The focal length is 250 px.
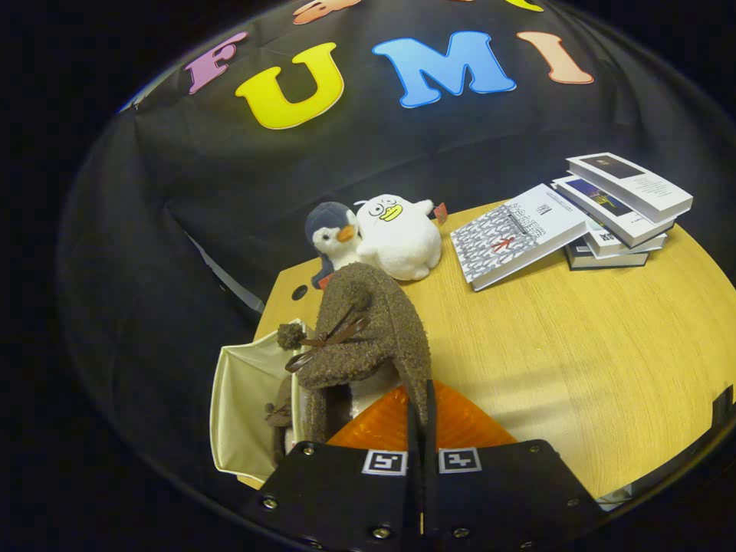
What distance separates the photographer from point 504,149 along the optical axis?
0.583 m

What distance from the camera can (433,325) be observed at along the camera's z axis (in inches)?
16.25

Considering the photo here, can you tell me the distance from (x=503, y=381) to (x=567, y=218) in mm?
323

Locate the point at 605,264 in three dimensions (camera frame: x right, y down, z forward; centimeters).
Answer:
(40.1, -2.9, 28.9)

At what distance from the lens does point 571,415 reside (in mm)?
196

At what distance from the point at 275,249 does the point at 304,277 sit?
0.256 meters

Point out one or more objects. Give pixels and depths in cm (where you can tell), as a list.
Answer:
- brown fuzzy shoe [372, 330]
- wooden table [583, 353]: 24.0 cm
- white duck plush [398, 234]: 45.4 cm
- penguin plush [329, 234]: 43.7 cm
- cream storage box [242, 406]: 31.9 cm
- loose book [518, 234]: 38.0 cm

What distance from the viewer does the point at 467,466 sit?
0.176 feet

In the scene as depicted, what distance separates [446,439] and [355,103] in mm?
790

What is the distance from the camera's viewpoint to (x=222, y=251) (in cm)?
90.0

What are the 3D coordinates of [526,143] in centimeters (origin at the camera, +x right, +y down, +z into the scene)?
(44.7, -47.8, 55.1)

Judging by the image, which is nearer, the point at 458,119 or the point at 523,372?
the point at 523,372

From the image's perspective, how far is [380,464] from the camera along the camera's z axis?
6.1cm

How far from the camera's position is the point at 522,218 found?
1.296 feet

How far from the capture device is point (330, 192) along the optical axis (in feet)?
2.444

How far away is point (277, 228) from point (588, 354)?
92.2 cm

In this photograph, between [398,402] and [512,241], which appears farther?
[512,241]

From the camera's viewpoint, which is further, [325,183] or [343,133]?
[325,183]
